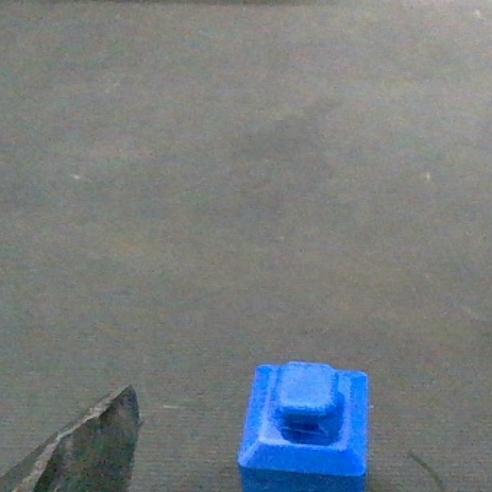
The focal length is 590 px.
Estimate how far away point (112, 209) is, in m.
0.440
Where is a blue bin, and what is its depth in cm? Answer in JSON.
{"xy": [304, 440], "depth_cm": 20.9}
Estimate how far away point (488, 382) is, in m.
0.322
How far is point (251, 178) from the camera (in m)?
0.475
